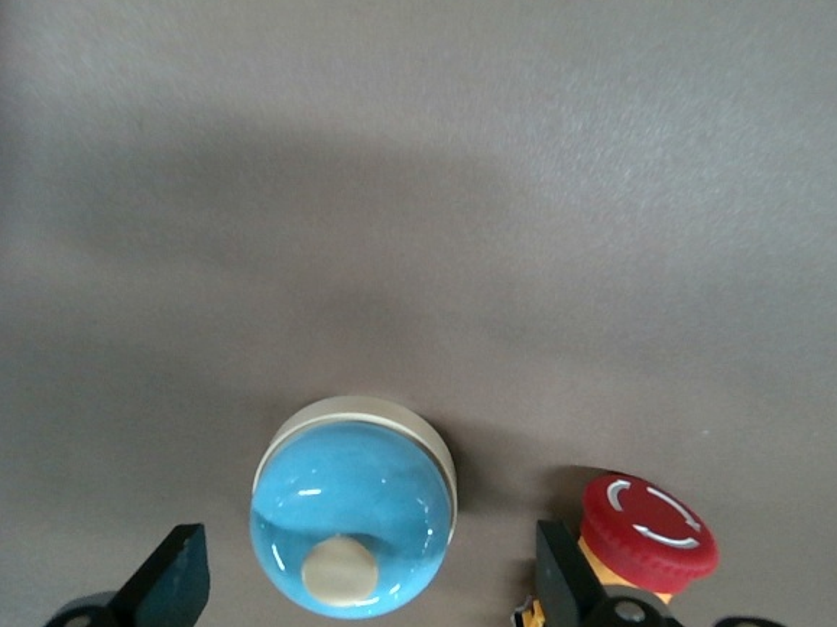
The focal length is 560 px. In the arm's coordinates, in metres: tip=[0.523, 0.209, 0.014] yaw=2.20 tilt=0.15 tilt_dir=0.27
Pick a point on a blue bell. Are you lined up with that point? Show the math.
Blue bell: at (354, 509)
Where the gripper would land: (371, 532)
Offset right in the image ≈ -0.002 m
Offset up in the image ≈ 0.015 m
Image right, in the arm's axes = (cos(yaw), sin(yaw)) = (cos(2.20), sin(2.20)) = (-0.589, 0.808)
Image up, in the arm's axes = (-sin(yaw), cos(yaw)) = (-0.808, -0.589)
Move = offset right * image right + offset up * image up = -0.002 * (-0.589, 0.808) + 0.015 * (-0.808, -0.589) = (-0.011, -0.010) m
Target = tip + move = (0.523, 0.209) + (-0.011, -0.010) = (0.512, 0.199) m
Distance to move = sqrt((-0.011)^2 + (-0.010)^2) = 0.015 m
Lined up (within 0.02 m)? 0.015 < 0.02, so yes
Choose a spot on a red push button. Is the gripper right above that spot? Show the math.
Red push button: at (649, 528)
Where the gripper would land: (371, 532)
Offset right in the image ≈ 0.078 m
Offset up in the image ≈ 0.005 m
Image right, in the arm's axes = (cos(yaw), sin(yaw)) = (cos(2.20), sin(2.20)) = (-0.589, 0.808)
Image up, in the arm's axes = (-sin(yaw), cos(yaw)) = (-0.808, -0.589)
Move = offset right * image right + offset up * image up = 0.078 * (-0.589, 0.808) + 0.005 * (-0.808, -0.589) = (-0.050, 0.060) m
Target = tip + move = (0.523, 0.209) + (-0.050, 0.060) = (0.473, 0.269) m
Distance to move = sqrt((-0.050)^2 + 0.060^2) = 0.078 m
Lined up (within 0.02 m)? 0.078 >= 0.02, so no
